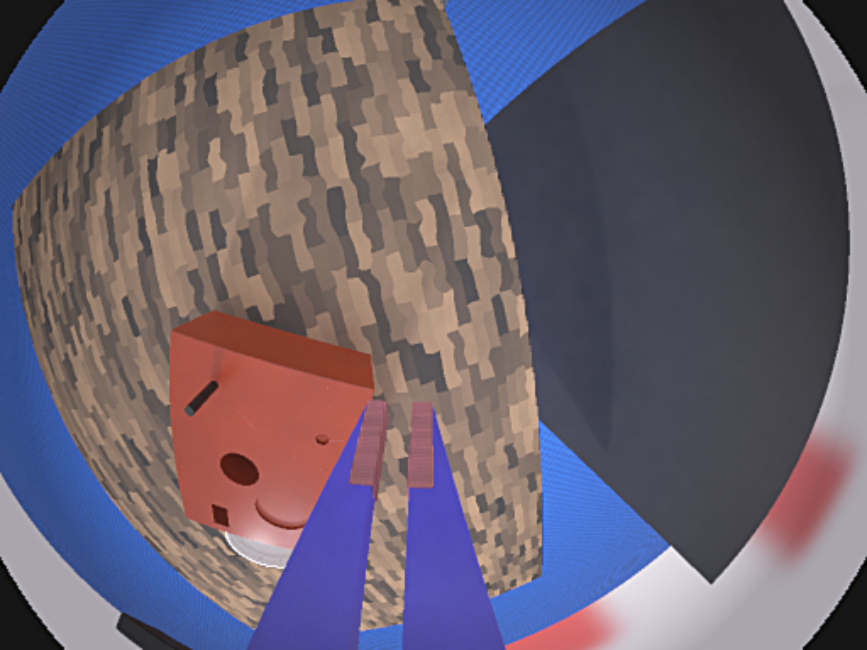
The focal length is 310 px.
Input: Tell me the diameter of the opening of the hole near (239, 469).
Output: 3.2 cm
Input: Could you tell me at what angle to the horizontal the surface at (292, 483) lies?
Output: 2°
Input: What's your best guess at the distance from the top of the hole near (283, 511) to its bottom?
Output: 0.3 cm
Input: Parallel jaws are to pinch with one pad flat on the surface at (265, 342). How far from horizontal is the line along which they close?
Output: 0°
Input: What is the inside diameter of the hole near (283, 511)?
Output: 4.8 cm
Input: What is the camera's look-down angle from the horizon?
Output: 71°
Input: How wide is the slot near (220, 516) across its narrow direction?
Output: 1.5 cm
